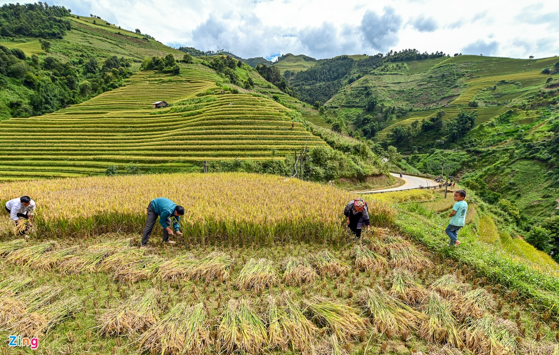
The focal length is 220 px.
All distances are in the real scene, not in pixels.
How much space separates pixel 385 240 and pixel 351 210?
4.21 ft

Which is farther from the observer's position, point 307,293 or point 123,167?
point 123,167

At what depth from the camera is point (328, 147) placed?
2433cm

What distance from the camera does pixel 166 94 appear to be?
44.0 m

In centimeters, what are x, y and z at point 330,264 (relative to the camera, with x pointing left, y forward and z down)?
(-115, 493, 196)

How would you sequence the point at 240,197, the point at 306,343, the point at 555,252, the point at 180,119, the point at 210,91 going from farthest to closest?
the point at 210,91, the point at 180,119, the point at 555,252, the point at 240,197, the point at 306,343

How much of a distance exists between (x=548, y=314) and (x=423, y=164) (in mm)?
59206

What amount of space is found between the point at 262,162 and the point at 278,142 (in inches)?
228

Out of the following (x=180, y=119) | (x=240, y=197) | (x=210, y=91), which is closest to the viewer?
(x=240, y=197)

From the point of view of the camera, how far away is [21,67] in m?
46.8

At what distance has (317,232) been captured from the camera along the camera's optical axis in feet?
20.7

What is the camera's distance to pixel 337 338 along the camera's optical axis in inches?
128

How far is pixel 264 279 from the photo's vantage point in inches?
173

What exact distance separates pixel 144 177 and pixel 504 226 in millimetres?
29229

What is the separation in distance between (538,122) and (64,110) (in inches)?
3617

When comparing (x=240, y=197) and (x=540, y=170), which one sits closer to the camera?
(x=240, y=197)

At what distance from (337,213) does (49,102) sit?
6498 centimetres

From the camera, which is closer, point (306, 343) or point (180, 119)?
point (306, 343)

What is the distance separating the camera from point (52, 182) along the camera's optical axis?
11.6 metres

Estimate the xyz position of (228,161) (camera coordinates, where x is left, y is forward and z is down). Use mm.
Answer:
(5126, 21766, -1645)

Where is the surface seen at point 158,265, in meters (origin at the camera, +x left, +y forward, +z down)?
(2.63, 4.71, 1.90)

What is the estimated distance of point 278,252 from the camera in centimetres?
567

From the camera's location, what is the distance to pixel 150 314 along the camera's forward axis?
3.42 m
